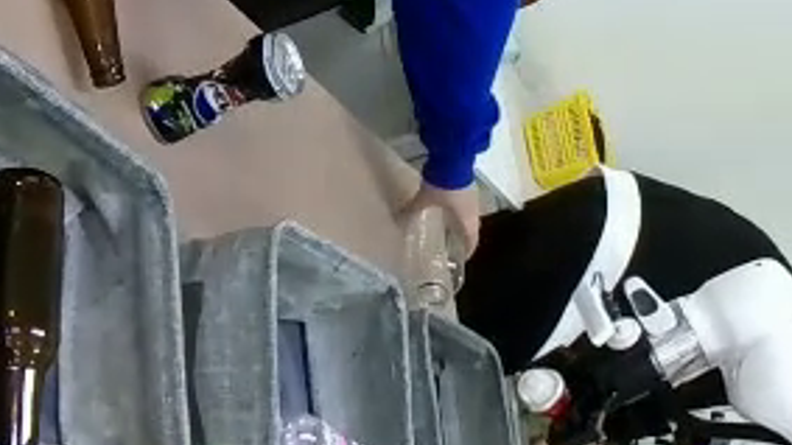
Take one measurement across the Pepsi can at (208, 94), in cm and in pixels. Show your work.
Real size: about 13.9 cm
Opposite edges: (147, 120), (300, 56)
Size in pixels = sqrt((300 - 147)^2 + (120 - 56)^2) = 166 px
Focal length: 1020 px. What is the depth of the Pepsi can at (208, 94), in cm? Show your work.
Depth = focal length * real size / size in pixels = 1020 * 13.9 / 166 = 85.4 cm
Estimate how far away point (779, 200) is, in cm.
373.0
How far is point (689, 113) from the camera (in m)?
3.417
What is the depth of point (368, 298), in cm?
95.9
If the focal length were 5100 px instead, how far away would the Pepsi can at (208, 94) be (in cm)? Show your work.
Depth = focal length * real size / size in pixels = 5100 * 13.9 / 166 = 427.0 cm
